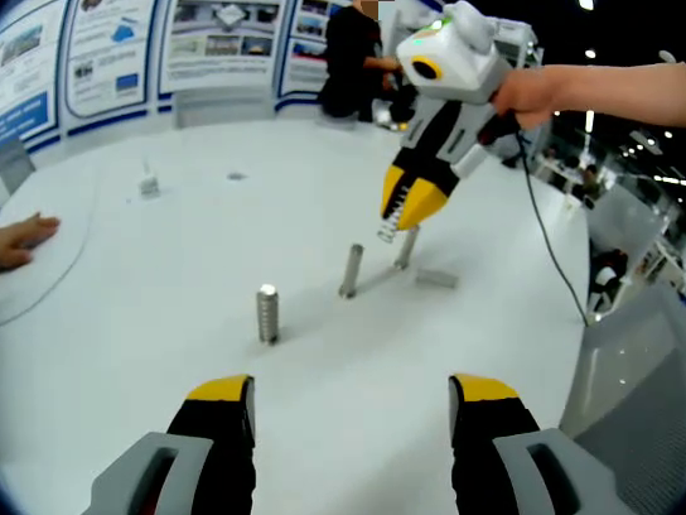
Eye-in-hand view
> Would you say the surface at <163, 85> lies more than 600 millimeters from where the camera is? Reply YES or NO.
YES
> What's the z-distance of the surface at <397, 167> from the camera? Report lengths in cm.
23 centimeters
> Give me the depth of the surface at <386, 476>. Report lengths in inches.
5 inches
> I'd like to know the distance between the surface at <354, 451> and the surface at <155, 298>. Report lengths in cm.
22 centimeters
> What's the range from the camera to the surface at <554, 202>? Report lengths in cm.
87 centimeters
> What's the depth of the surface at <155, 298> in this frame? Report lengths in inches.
8 inches
